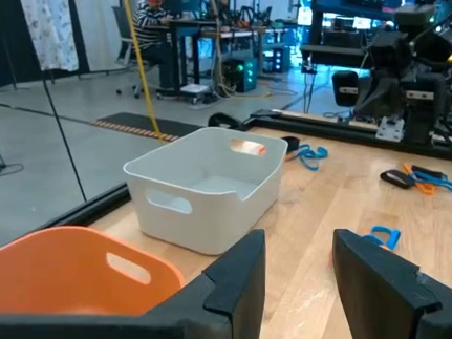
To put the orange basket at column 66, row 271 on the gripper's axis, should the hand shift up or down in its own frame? Down.
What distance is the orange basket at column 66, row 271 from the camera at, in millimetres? About 273 mm.
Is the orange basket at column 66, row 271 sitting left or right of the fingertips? Left.
